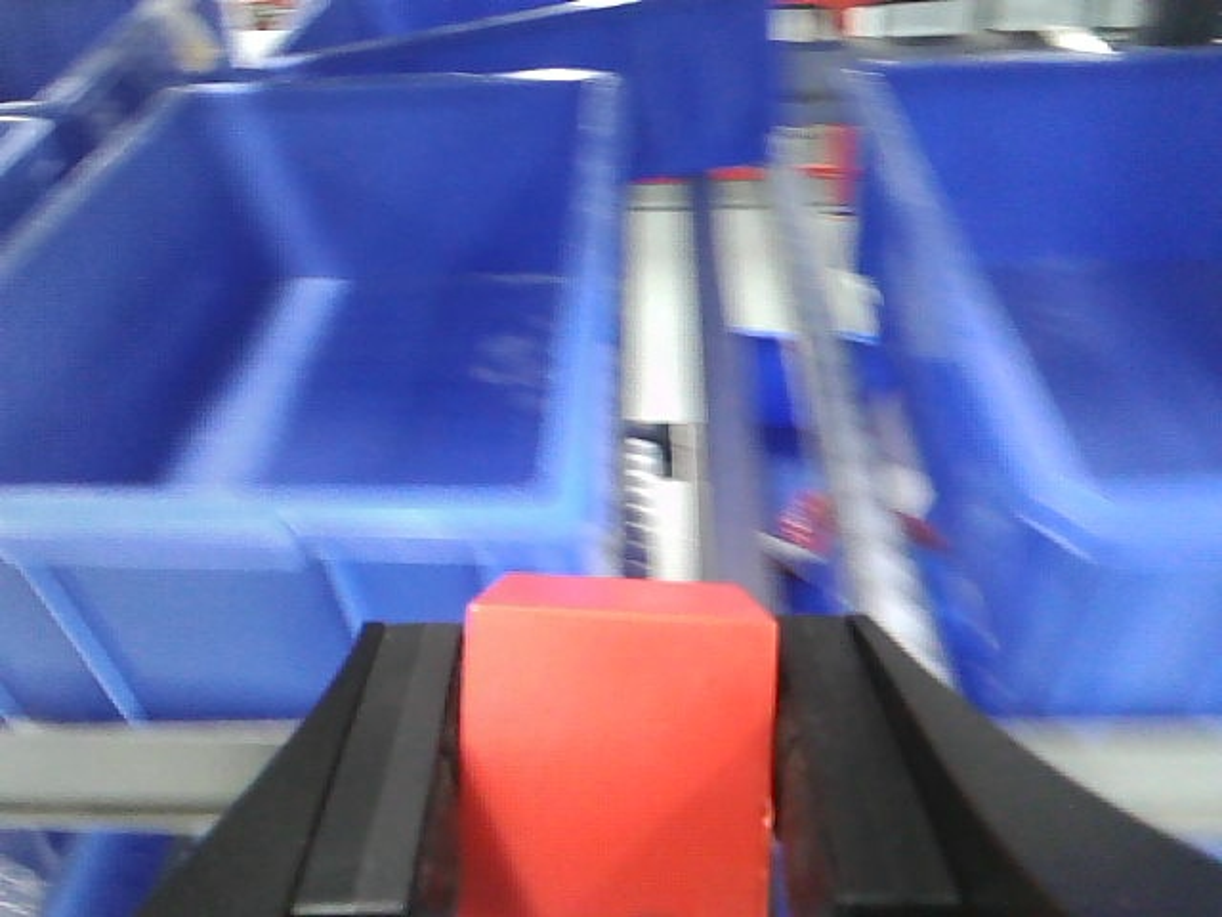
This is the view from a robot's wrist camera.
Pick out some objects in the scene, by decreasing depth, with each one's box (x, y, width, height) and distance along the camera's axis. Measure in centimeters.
- blue plastic bin: [279, 0, 496, 178], 91.6 cm
- blue plastic bin: [855, 52, 367, 662], 76.1 cm
- blue plastic bin: [0, 75, 622, 645], 73.7 cm

